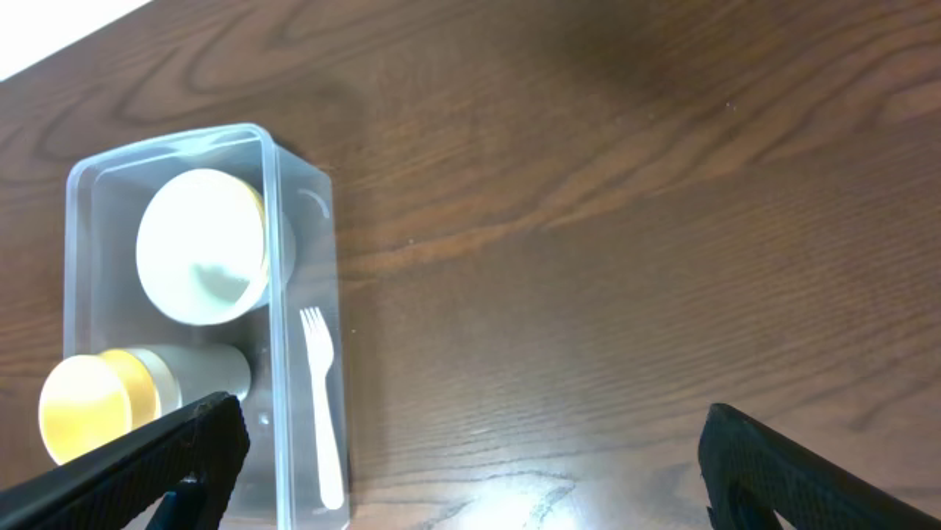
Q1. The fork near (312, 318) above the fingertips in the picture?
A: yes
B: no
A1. A: yes

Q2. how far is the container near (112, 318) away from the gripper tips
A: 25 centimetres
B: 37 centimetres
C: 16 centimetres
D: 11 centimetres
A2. B: 37 centimetres

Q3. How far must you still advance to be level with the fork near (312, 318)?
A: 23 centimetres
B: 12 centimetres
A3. A: 23 centimetres

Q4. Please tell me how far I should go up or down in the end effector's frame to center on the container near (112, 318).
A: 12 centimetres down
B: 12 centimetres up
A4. A: 12 centimetres down

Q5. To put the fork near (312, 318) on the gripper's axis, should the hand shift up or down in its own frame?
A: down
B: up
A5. A: down

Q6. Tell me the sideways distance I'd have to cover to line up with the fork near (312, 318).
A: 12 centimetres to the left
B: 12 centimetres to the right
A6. A: 12 centimetres to the left

